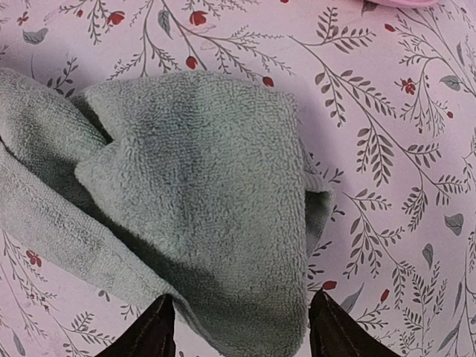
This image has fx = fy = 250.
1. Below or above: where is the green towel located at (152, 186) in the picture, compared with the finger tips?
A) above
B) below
A
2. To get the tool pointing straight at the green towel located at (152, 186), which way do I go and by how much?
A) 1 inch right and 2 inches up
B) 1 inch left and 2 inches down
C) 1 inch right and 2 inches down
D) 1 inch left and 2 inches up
D
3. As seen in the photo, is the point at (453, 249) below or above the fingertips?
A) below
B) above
B
